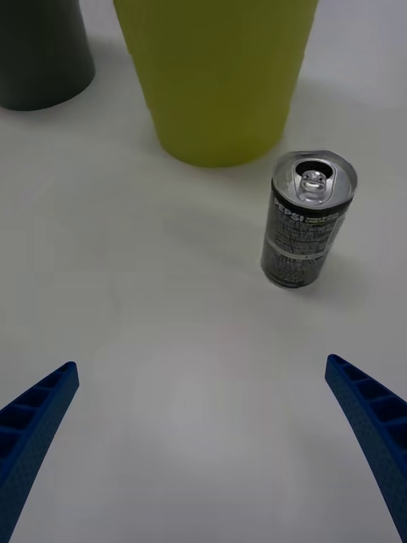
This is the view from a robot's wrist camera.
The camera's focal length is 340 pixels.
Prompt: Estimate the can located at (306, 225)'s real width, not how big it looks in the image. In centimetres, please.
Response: That'd be about 4.9 cm.

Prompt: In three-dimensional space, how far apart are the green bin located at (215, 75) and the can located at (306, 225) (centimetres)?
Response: 15.8 cm or so.

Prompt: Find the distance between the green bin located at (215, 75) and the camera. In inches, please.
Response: Close to 10.8 in.

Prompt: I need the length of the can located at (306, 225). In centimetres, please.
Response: Around 10.6 cm long.

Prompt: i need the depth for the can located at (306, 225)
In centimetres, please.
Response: 21.0 cm.

